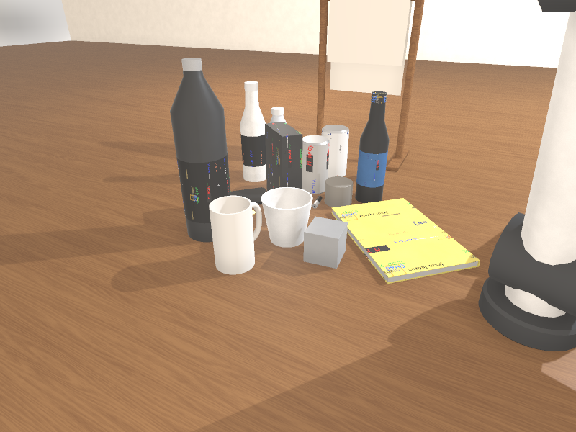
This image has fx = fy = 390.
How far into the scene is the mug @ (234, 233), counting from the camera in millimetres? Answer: 603
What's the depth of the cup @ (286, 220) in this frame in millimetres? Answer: 672
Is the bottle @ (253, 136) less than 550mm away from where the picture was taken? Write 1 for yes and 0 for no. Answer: 0
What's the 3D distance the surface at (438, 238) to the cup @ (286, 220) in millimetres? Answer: 278
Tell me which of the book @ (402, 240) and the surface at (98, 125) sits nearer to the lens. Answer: book @ (402, 240)
